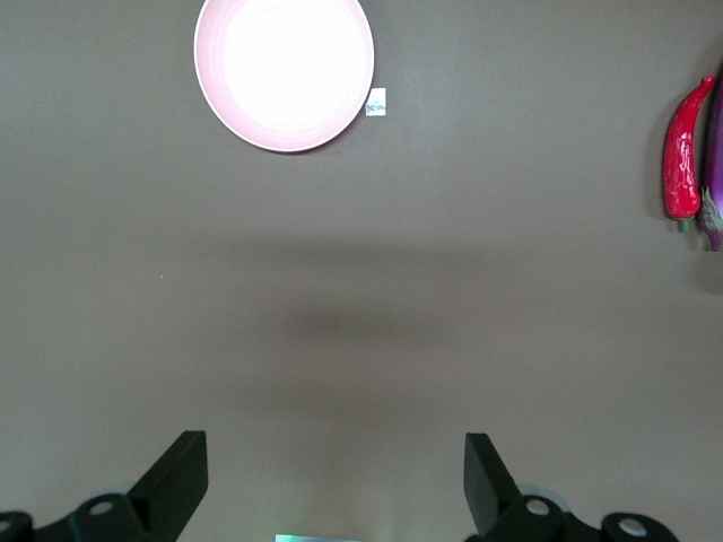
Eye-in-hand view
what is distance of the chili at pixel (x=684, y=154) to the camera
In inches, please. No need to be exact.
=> 20
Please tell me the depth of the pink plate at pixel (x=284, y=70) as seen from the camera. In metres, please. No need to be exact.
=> 0.49
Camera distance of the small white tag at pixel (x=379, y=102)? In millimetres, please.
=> 509
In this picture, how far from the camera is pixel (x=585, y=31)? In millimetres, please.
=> 486
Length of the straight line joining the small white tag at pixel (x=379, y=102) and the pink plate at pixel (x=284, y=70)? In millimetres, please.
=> 113
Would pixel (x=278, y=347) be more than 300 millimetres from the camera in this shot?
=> Yes.
